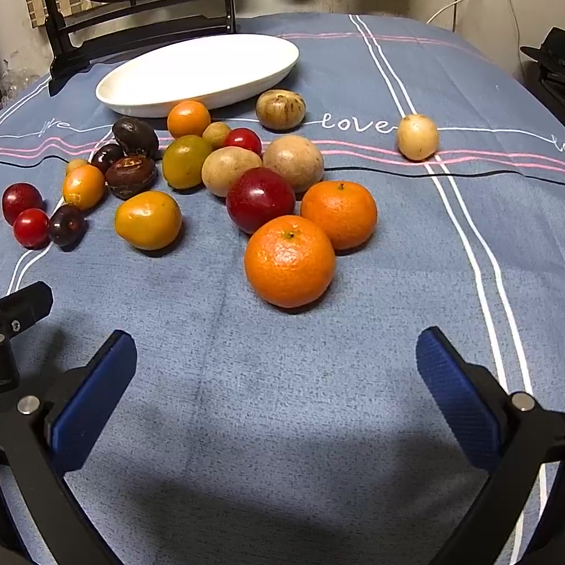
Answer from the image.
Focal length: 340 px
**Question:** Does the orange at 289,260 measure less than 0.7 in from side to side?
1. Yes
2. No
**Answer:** 2. No

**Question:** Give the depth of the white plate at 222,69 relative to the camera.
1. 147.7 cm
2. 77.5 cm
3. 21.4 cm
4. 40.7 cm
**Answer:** 4. 40.7 cm

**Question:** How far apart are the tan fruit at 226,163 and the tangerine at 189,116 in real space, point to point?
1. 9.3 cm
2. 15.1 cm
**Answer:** 1. 9.3 cm

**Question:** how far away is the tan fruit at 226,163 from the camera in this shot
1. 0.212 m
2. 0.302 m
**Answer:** 1. 0.212 m

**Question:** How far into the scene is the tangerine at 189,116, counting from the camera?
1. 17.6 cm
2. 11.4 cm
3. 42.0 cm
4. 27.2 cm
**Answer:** 4. 27.2 cm

